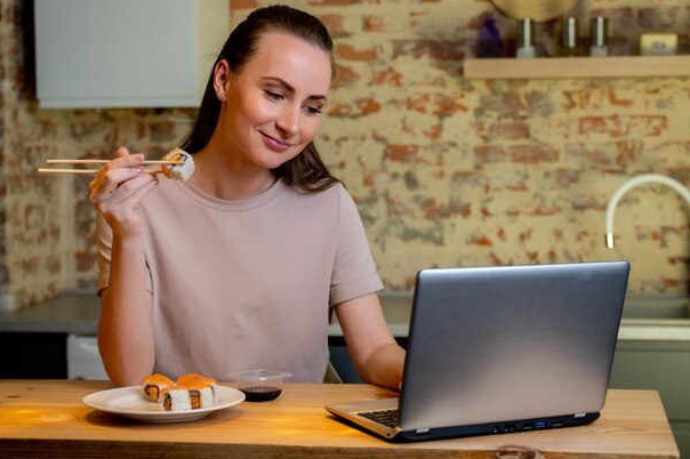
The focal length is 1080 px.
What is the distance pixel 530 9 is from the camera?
367 centimetres

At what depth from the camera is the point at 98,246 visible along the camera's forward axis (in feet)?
7.13

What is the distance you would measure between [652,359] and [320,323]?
128 centimetres

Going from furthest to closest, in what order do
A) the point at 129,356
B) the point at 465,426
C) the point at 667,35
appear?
the point at 667,35 → the point at 129,356 → the point at 465,426

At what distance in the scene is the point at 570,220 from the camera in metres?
3.76

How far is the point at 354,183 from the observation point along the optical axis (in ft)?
12.7

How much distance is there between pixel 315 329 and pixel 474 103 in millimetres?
1650

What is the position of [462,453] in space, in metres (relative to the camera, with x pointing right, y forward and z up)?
(0.17, 1.55, -0.32)

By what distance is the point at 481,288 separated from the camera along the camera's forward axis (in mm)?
1549

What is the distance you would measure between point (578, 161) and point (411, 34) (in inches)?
28.7

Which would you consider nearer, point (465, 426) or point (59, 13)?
point (465, 426)

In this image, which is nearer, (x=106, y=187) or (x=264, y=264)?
(x=106, y=187)

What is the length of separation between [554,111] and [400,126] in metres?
0.54

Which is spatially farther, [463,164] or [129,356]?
[463,164]

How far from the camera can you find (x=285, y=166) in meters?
2.37

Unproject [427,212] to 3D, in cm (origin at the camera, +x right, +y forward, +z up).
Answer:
(29, 384, 6)

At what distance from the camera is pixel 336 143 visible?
12.6ft

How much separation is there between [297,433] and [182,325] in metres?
0.67

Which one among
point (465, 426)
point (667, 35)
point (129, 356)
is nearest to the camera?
point (465, 426)

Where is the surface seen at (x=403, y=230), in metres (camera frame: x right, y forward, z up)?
(0.21, 3.85, 0.00)

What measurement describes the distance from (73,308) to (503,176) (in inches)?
60.6

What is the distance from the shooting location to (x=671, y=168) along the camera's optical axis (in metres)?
3.70

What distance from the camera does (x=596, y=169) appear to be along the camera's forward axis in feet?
12.3
